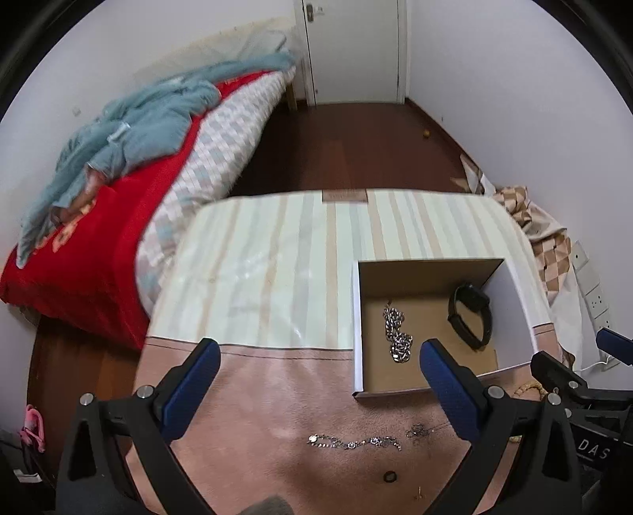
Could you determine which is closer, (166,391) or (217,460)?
(166,391)

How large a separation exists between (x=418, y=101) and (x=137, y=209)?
7.158ft

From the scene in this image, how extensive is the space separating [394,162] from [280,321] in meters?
1.235

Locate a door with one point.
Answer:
(356, 48)

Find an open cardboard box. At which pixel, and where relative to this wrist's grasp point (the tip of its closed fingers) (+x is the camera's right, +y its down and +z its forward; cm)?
(429, 265), offset (11.2, -3.9, 9.6)

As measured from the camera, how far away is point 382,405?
0.692 ft

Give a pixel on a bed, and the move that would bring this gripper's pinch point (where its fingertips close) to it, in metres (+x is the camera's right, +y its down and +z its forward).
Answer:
(118, 222), offset (-0.372, -0.122, 0.203)

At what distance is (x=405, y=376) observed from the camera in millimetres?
224

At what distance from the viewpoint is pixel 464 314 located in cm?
25.2

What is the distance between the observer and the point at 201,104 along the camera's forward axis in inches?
23.91

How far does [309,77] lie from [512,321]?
7.560 ft

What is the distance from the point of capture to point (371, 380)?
0.226 meters

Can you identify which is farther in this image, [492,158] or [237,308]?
[492,158]

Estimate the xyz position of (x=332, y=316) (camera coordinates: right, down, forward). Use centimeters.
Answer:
(1.5, 5.3, 27.2)

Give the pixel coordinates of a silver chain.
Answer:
(398, 333)

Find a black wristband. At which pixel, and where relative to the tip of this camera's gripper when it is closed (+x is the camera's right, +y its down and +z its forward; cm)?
(470, 315), offset (18.5, 2.1, 11.9)

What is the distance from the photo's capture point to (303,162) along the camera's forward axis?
50.03 inches

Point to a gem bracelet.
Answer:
(351, 443)

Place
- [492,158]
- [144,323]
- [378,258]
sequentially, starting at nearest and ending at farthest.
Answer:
[378,258]
[144,323]
[492,158]

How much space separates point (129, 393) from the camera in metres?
0.611

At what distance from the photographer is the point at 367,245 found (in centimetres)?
32.4

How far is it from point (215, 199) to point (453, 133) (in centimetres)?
151.8

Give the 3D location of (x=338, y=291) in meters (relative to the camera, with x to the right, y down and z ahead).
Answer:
(0.024, 0.026, 0.289)
